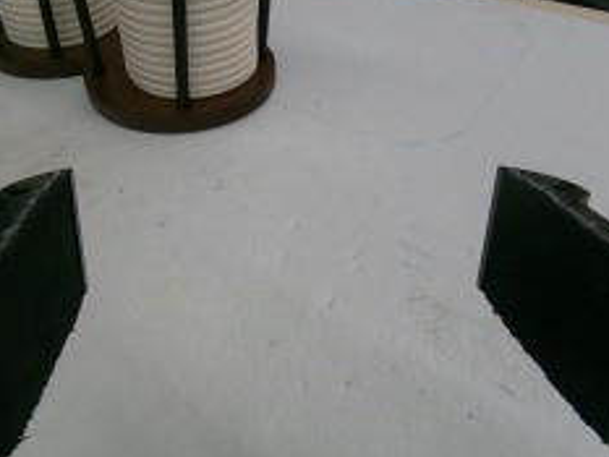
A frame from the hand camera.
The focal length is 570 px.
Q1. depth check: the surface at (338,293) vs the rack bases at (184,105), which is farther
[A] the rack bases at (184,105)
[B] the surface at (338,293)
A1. A

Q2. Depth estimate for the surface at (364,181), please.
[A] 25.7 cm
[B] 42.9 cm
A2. A

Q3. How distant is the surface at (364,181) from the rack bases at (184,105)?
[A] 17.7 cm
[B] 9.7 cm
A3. B

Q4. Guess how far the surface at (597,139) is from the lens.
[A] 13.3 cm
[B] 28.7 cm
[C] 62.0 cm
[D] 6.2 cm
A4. B

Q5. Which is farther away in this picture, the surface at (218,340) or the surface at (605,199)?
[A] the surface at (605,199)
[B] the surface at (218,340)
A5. A

